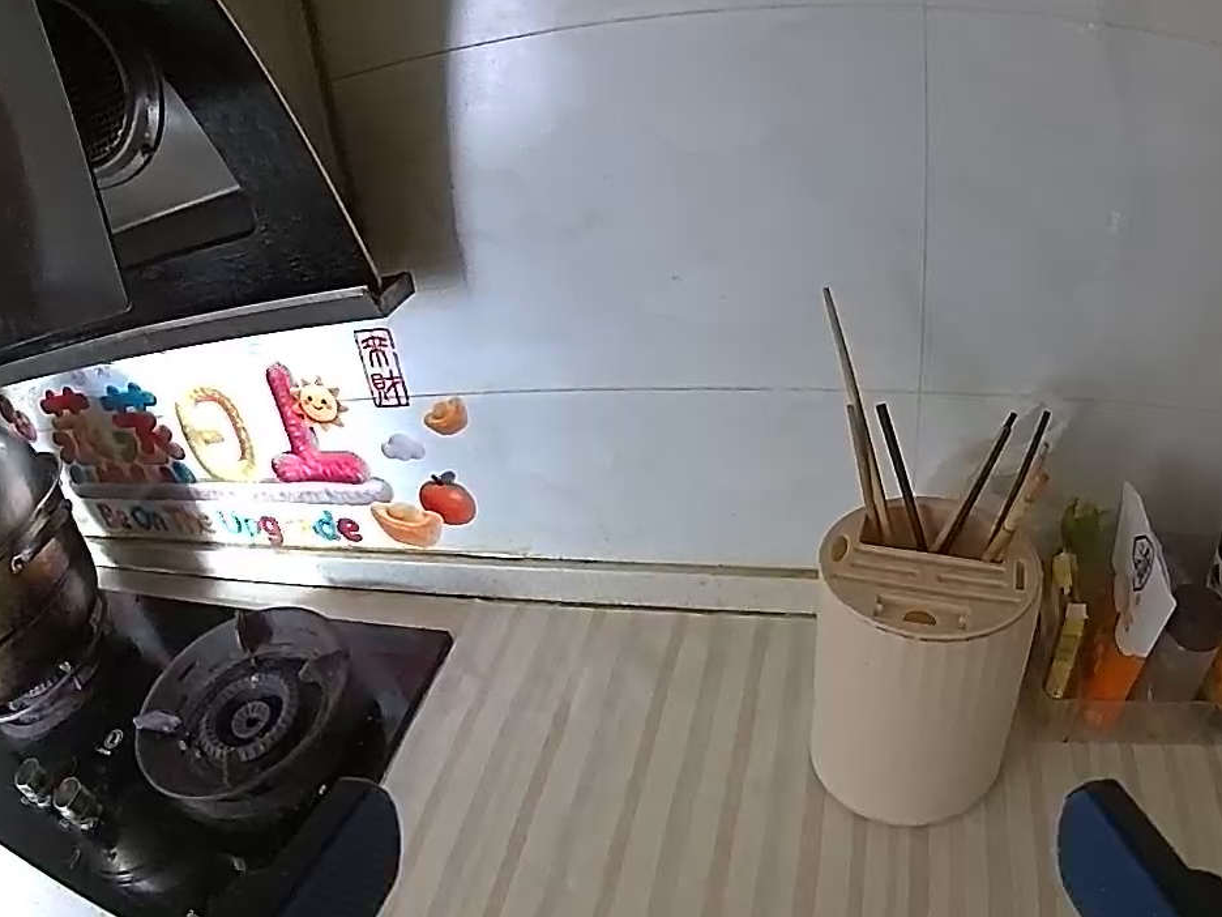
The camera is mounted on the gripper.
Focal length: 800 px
Between saying the cream cylindrical utensil holder near (924, 640) is on the photo's right and saying it is on the photo's left, which is the mistake, the second or the first?
Options: the second | the first
the second
Splitting the image down the middle and listing items per half, on which half's list, left or right, does the wooden chopstick near (961, 521) not appear?
Options: right | left
left
